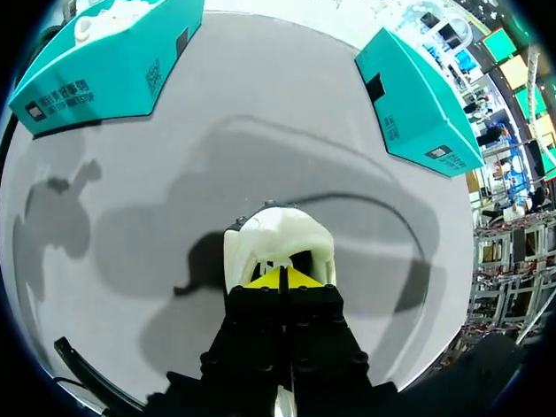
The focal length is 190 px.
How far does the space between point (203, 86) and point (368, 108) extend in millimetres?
312

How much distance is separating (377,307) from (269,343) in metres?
0.268

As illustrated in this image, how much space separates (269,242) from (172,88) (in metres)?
0.263

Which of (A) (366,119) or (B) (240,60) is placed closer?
(B) (240,60)

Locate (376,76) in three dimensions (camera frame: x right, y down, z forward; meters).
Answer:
(0.212, -0.284, 0.290)

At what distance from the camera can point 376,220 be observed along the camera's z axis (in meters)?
0.263

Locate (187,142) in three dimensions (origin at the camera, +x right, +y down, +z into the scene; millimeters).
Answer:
(-112, -80, 200)

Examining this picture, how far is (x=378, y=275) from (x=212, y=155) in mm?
290

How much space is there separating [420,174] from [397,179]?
105 mm

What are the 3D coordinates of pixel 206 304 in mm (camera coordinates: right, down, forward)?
(-79, 106, 178)

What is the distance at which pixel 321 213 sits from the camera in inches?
9.28

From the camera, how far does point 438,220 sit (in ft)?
1.090

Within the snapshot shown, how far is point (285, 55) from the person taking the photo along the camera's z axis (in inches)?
10.85

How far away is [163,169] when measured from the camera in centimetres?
18.7

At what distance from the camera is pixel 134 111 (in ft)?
0.561

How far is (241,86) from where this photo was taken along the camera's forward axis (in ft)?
0.771

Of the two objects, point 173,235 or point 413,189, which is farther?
point 413,189

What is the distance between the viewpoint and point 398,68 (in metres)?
0.229

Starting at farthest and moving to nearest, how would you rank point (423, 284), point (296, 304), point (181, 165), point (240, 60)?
point (423, 284), point (240, 60), point (181, 165), point (296, 304)

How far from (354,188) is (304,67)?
0.247m

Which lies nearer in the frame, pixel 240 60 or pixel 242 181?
pixel 242 181

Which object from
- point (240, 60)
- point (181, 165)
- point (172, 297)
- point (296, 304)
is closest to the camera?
point (296, 304)

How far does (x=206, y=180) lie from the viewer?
0.201 m
